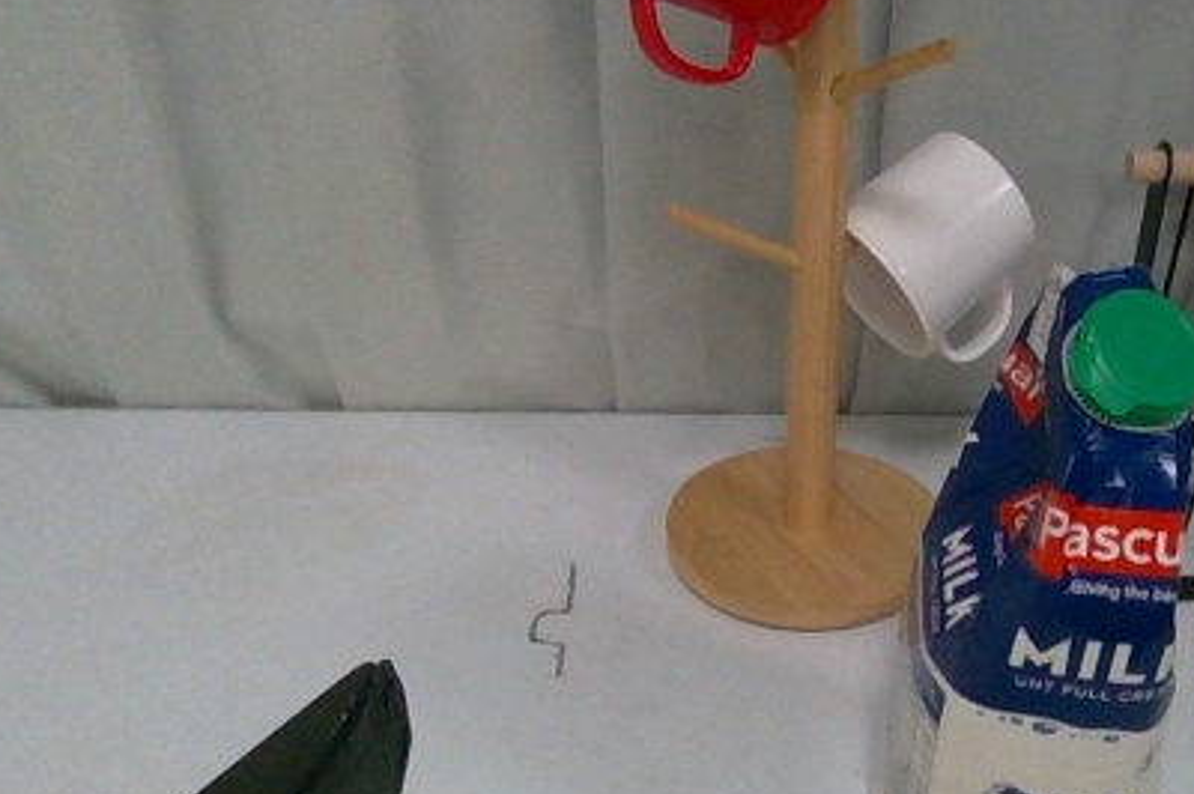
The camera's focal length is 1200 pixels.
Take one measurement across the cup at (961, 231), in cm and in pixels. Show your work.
True span: about 8.8 cm
Edges: (868, 325), (1014, 179)
Span in the image = sqrt((1014 - 868)^2 + (325 - 179)^2) = 206 px
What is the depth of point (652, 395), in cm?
62.5
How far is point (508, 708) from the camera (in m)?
0.45
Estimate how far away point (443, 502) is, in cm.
56.4
